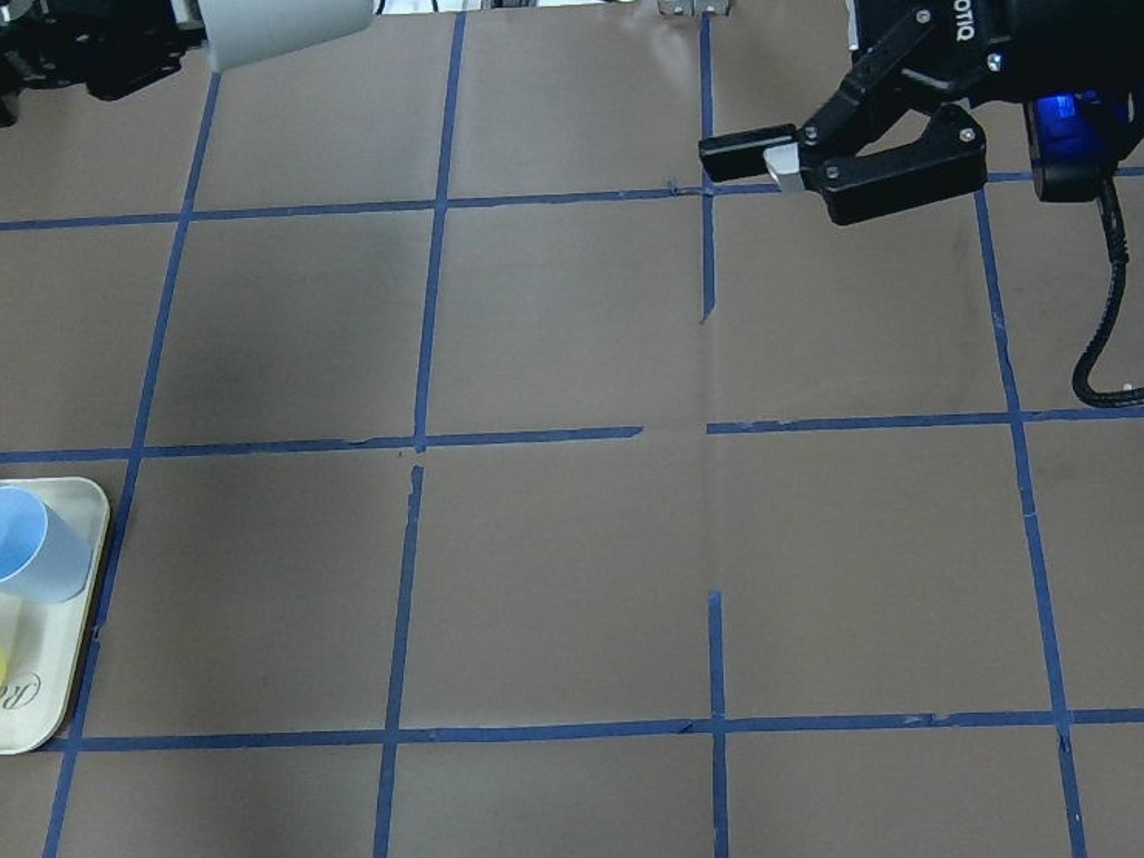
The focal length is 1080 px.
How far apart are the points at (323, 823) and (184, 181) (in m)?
0.62
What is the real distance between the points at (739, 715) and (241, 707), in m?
0.37
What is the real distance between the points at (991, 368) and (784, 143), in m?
0.54
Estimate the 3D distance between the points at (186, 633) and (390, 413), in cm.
23.2
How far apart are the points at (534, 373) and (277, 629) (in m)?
0.29
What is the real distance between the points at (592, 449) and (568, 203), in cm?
24.9
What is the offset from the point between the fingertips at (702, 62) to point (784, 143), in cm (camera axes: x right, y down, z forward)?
3.0, 4.1, -3.2
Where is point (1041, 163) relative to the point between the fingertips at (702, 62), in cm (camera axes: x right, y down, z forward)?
14.2, 3.5, 2.1
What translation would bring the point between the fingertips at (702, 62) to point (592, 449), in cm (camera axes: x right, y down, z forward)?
-8.3, 15.6, 44.8
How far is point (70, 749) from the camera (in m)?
0.80
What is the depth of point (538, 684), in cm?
80.3
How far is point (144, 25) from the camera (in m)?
0.53
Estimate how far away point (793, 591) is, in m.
0.83
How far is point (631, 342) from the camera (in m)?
0.92
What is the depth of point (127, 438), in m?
0.91
